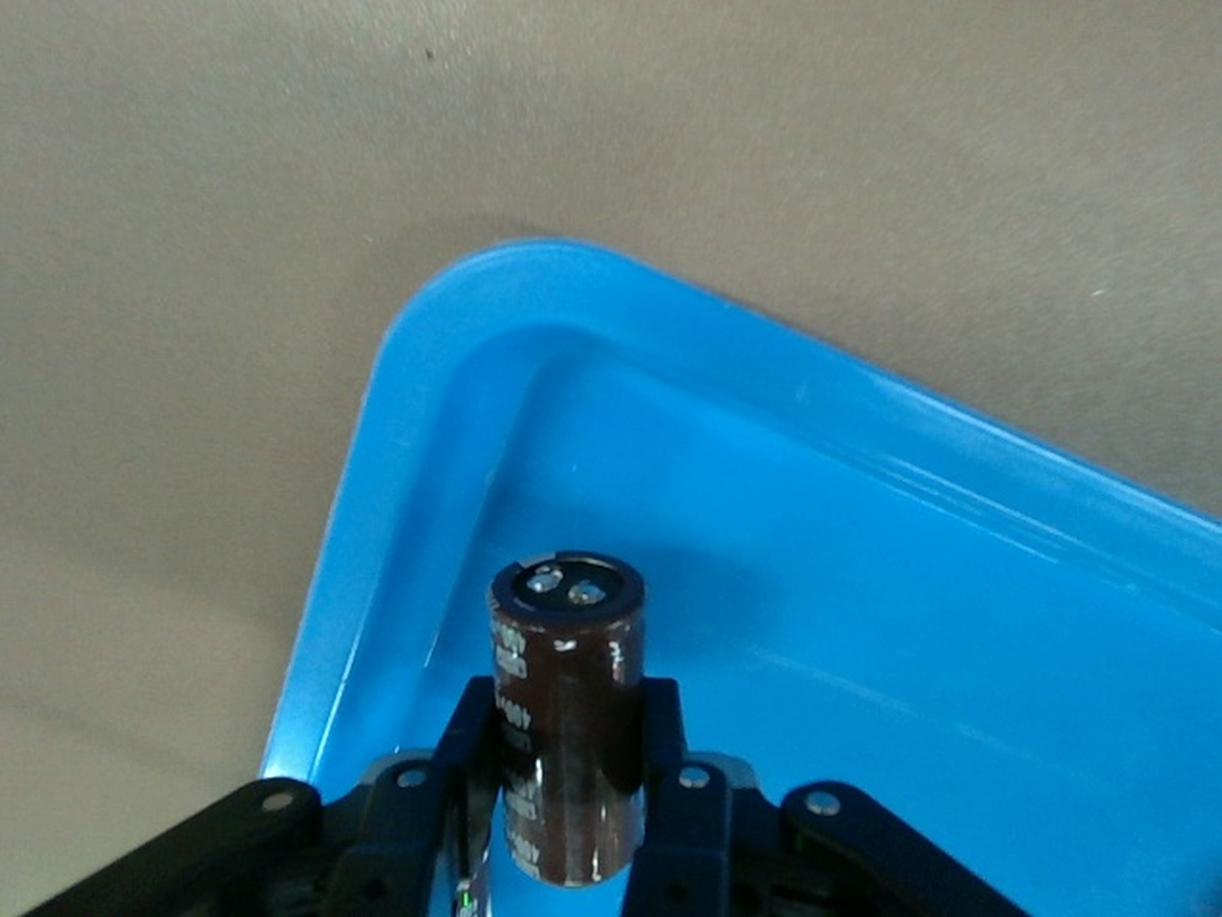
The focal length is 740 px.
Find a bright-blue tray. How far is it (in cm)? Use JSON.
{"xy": [392, 480], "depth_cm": 14.1}
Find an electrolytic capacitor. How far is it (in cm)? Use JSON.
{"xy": [568, 717], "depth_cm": 13.3}
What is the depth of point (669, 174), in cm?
14.6
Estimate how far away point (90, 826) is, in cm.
24.0
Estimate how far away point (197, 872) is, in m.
0.094
